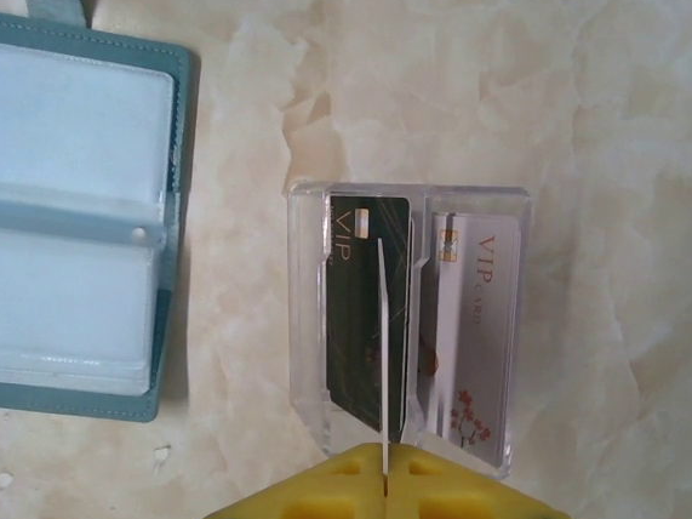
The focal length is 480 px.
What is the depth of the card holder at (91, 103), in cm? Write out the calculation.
Physical size ≈ 15.6 cm
Opposite edges: (75, 413), (94, 32)
Apparent size = √((94 - 75)² + (413 - 32)²) = 381 px
Depth = focal length · physical size / apparent size = 480 · 15.6 / 381 = 19.7 cm
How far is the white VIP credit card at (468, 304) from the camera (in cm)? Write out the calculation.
Physical size ≈ 8.4 cm
Opposite edges: (458, 445), (475, 215)
Apparent size = √((475 - 458)² + (445 - 215)²) = 231 px
Depth = focal length · physical size / apparent size = 480 · 8.4 / 231 = 17.5 cm
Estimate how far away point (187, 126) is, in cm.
19.8
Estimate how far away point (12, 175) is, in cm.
18.8
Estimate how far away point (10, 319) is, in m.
0.20
